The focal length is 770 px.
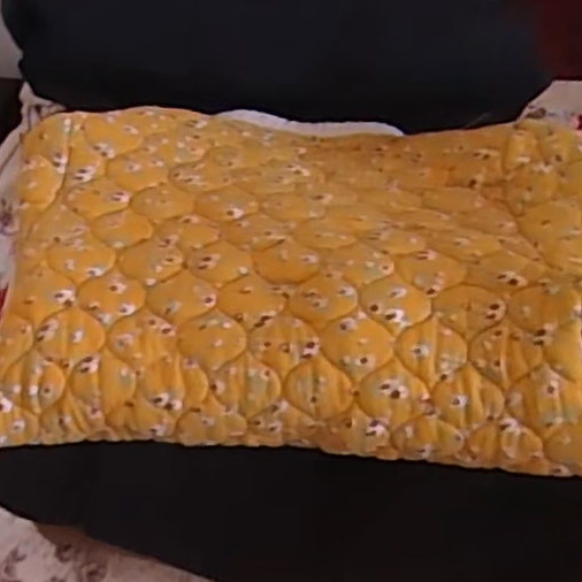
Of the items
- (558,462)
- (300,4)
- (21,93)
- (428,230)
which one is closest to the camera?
(558,462)

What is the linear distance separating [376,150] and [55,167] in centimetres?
28.3

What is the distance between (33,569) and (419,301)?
43.9cm

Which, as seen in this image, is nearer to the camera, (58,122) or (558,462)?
(558,462)

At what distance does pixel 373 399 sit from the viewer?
521 mm

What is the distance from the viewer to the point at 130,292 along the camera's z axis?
55.6cm

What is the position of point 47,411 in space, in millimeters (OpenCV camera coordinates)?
(-169, 83, 537)

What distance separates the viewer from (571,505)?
0.557m

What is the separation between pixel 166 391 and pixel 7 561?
1.020ft

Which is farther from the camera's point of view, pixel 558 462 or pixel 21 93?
pixel 21 93

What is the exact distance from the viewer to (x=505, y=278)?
1.782 feet

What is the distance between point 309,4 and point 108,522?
0.582 meters

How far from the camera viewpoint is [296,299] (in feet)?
1.791

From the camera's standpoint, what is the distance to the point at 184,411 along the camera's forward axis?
1.749ft

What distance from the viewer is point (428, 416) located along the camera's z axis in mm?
523

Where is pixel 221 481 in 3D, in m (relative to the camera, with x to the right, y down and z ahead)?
(-0.053, 0.140, 0.592)

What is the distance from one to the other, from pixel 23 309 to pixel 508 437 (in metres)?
0.340

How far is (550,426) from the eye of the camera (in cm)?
51.6

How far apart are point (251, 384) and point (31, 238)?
8.17 inches

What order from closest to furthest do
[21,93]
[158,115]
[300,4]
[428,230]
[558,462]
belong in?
[558,462] → [428,230] → [158,115] → [300,4] → [21,93]

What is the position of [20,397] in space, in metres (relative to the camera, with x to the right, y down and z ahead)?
(-0.188, 0.073, 0.533)

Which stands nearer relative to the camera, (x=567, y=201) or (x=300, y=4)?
(x=567, y=201)

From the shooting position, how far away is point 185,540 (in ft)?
1.996
